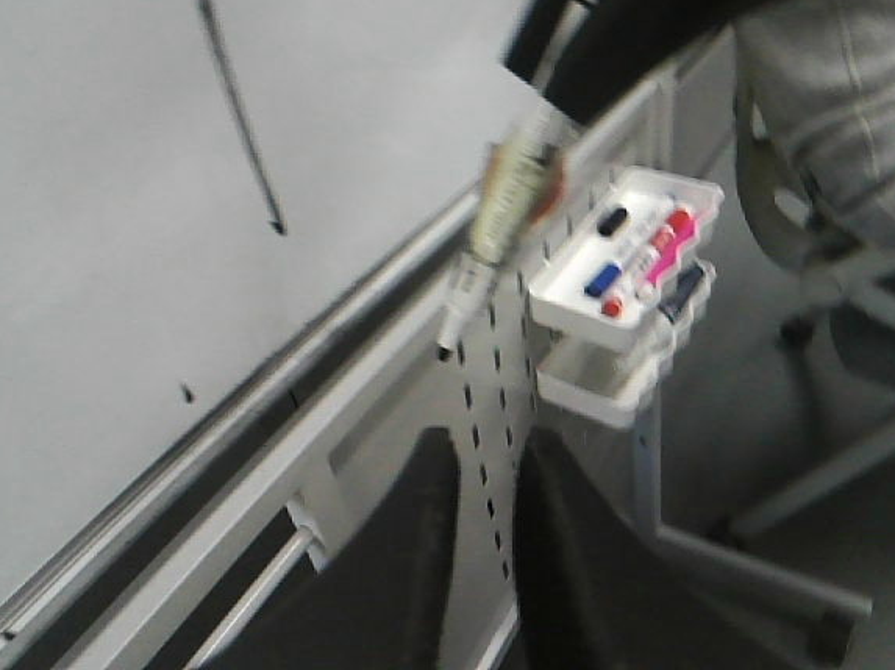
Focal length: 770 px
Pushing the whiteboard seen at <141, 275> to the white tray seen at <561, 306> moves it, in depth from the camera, farther
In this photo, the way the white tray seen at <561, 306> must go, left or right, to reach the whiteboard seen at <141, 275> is left.
